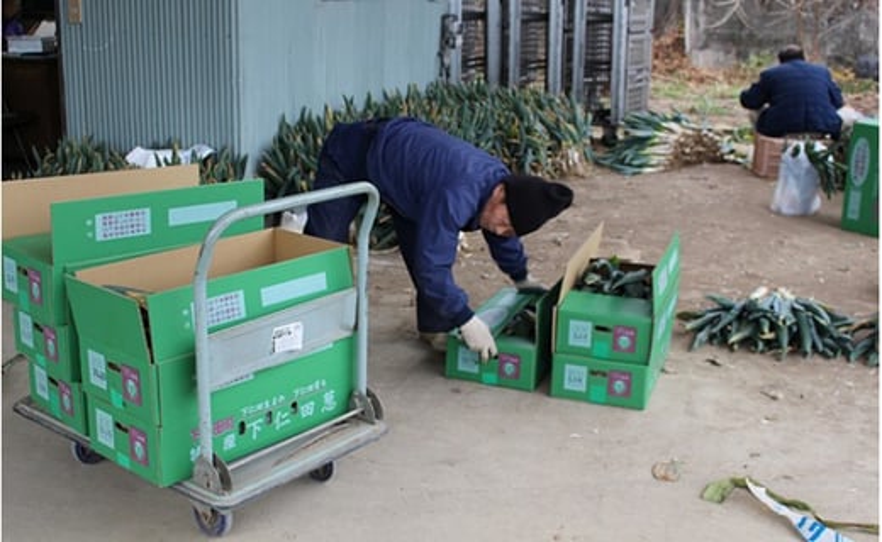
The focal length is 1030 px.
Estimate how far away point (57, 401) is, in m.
3.359
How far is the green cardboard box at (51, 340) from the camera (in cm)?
330.1
